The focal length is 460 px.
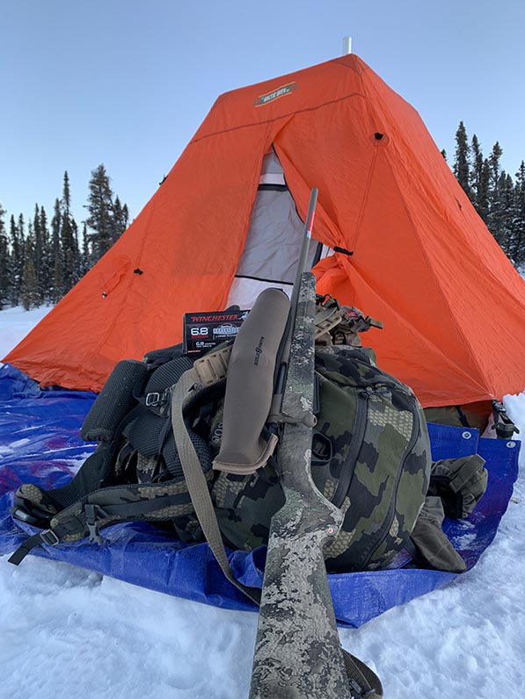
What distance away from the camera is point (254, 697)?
74 cm

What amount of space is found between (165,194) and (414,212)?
89.4 inches

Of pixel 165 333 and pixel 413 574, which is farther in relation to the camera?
pixel 165 333

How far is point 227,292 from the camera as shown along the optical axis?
3772 mm

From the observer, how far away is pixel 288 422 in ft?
4.22

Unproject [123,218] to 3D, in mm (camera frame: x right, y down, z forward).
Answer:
(-11671, -11046, 38229)

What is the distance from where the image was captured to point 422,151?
4.04 m

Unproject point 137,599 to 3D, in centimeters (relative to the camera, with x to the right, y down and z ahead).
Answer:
(-37, 73, 133)

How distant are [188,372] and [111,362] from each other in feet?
9.01

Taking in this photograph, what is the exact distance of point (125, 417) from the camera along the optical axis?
5.60 feet

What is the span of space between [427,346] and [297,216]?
5.06ft

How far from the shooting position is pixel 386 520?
4.41 ft

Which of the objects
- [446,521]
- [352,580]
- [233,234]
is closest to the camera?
[352,580]

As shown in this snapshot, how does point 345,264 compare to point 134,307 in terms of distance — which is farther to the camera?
point 134,307

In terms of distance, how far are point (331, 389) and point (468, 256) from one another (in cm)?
254

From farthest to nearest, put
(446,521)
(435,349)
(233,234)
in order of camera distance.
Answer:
(233,234), (435,349), (446,521)

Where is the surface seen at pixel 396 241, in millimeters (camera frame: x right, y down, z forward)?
(967, -780, 3292)

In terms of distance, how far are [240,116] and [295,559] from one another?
3985 mm

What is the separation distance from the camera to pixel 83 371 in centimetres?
396

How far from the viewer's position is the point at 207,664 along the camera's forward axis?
43.8 inches

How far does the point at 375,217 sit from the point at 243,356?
242cm

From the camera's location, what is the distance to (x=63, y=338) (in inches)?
170

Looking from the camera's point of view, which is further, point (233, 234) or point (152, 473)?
point (233, 234)
